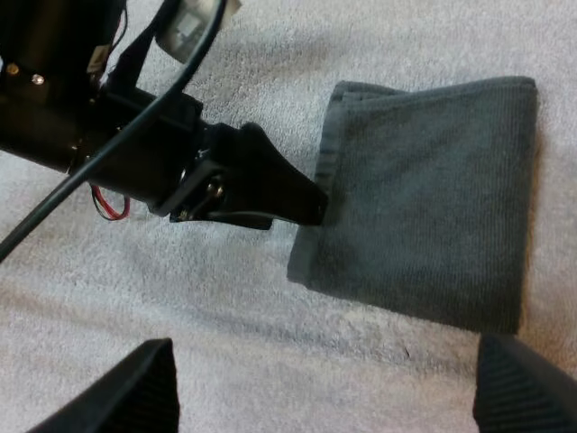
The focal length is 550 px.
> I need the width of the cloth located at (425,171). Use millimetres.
122
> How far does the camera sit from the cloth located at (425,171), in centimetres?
34.4
